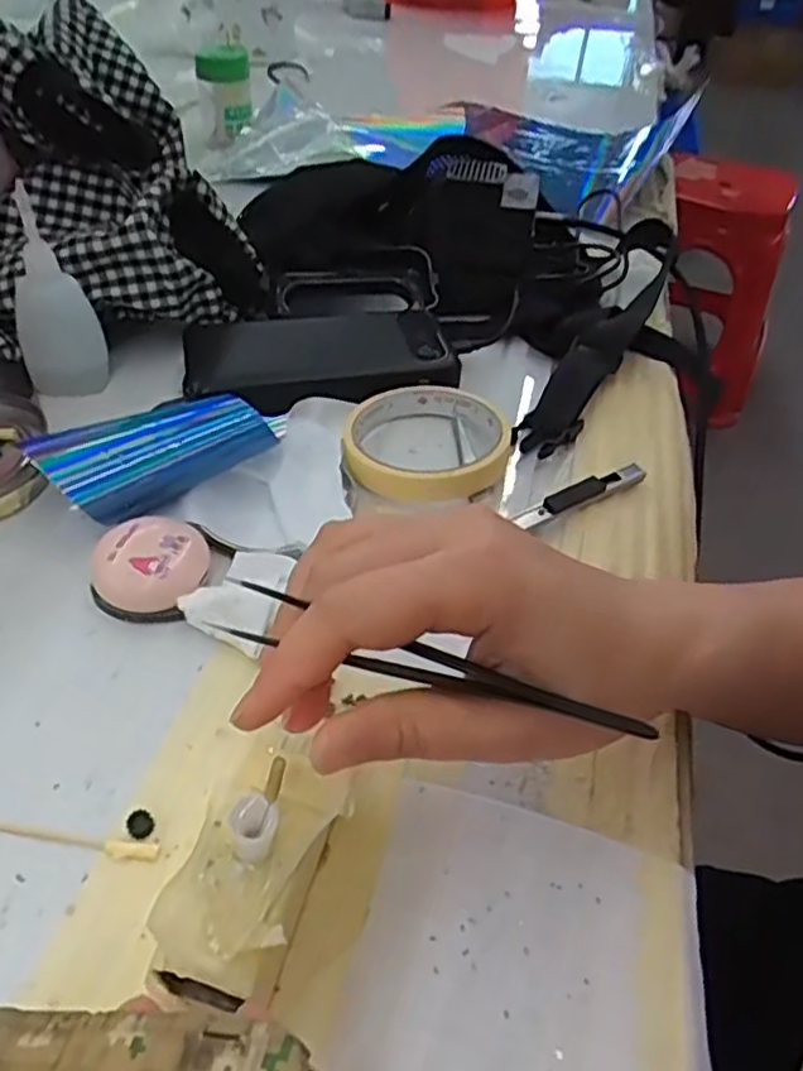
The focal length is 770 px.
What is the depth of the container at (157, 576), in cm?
33.9
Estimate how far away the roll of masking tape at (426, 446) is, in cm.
41.3
